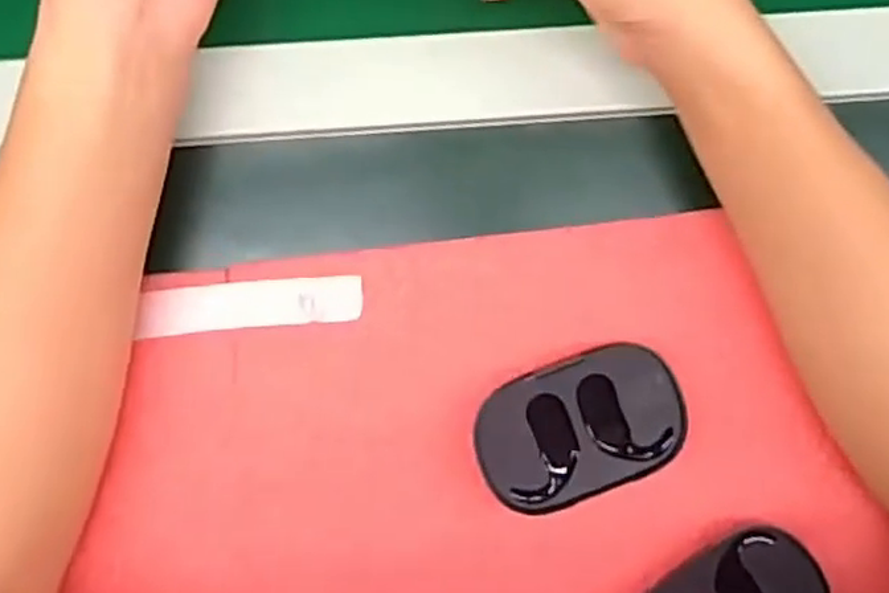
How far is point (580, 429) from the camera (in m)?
0.358
